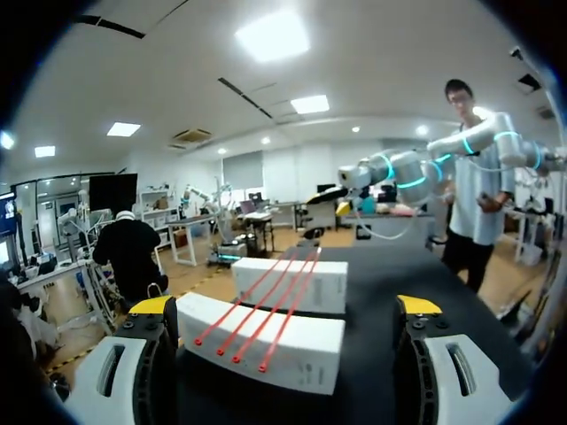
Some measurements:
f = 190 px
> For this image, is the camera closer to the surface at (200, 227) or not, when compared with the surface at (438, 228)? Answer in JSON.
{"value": false}
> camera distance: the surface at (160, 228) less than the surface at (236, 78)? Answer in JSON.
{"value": false}
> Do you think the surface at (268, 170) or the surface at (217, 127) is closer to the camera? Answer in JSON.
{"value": "surface at (217, 127)"}
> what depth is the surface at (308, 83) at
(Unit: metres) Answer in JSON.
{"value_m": 2.20}
